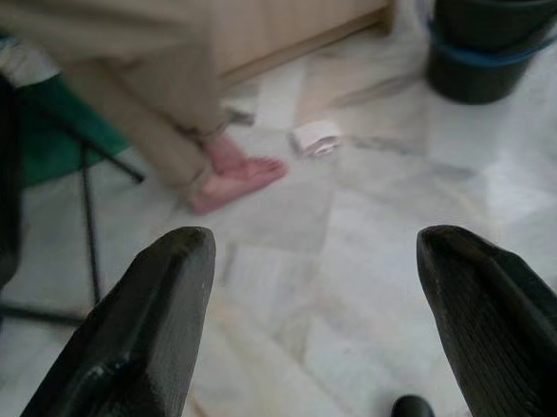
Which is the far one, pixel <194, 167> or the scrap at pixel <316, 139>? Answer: scrap at pixel <316, 139>
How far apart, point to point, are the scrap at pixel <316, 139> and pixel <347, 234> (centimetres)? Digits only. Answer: 24.8
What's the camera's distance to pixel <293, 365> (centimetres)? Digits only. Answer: 70.5
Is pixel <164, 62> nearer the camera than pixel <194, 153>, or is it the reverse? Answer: pixel <164, 62>
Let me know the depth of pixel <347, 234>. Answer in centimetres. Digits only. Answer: 80.9
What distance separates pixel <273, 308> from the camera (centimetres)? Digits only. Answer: 76.1
